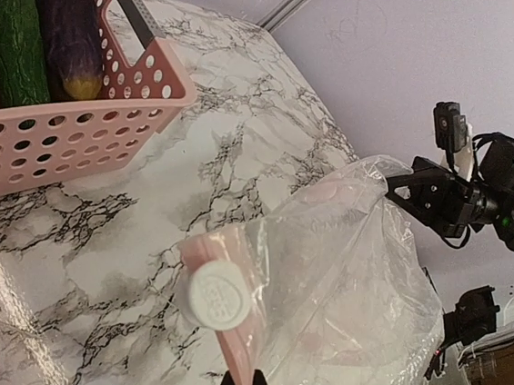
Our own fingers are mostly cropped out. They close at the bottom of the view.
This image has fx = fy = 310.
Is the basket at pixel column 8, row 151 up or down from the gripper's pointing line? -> up
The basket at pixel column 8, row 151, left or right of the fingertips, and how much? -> left: 11.0 cm
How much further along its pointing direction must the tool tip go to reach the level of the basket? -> 5.4 cm
